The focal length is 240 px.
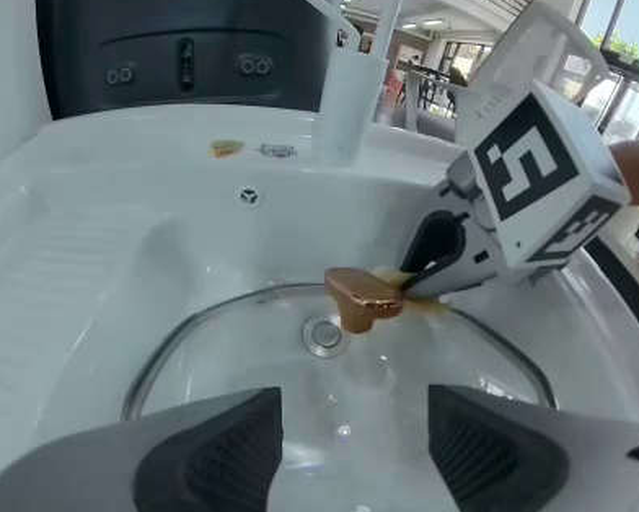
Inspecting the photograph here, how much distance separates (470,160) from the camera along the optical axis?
138 mm

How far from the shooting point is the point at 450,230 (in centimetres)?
20.0

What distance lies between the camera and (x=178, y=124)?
0.892ft

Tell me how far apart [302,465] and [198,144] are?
0.356 m

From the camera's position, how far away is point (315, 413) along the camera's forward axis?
0.774 feet

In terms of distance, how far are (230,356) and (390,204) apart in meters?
0.255

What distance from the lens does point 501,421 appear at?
0.047m

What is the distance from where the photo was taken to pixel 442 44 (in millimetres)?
4002

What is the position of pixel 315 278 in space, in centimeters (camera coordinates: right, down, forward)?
(-0.6, 3.1, 34.1)

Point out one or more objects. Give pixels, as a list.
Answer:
- glass pot lid (237, 353)

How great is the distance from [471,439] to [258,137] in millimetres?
326

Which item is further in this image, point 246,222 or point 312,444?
point 246,222

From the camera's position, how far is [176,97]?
0.371 meters

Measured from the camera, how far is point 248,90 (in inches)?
15.80

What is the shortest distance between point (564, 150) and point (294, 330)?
0.305m

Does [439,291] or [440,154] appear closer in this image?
[439,291]

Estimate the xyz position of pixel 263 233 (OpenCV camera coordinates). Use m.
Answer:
(-0.067, -0.026, 0.291)

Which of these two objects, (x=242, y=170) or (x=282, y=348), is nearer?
(x=242, y=170)
